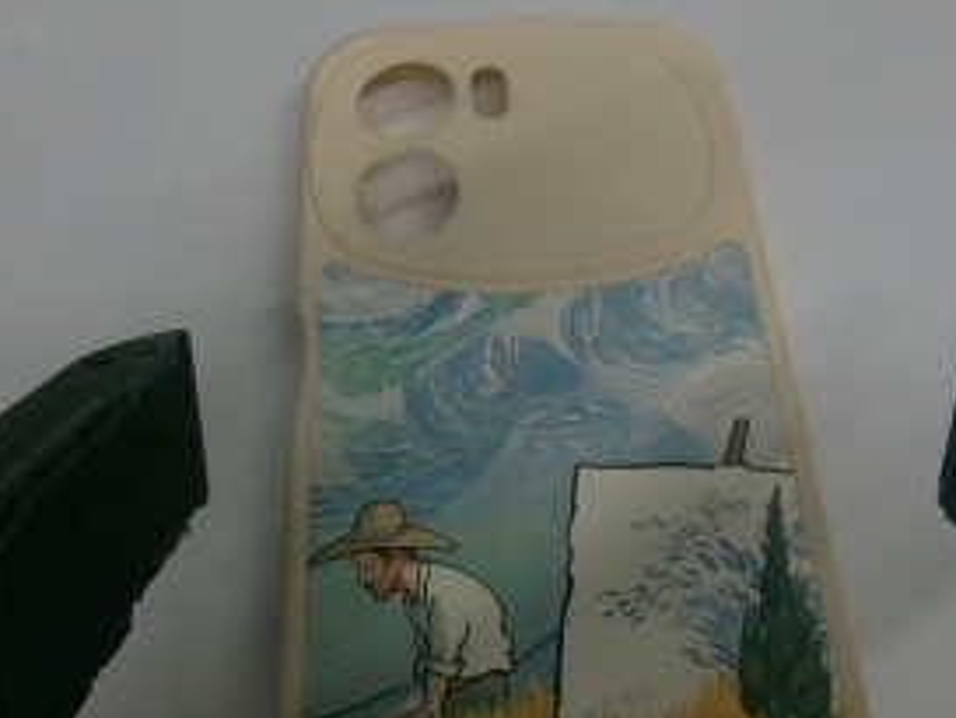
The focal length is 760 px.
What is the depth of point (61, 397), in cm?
7.1
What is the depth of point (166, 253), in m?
0.146
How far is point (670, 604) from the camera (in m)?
0.114
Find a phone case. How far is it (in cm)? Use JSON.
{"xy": [562, 562], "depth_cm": 11.6}
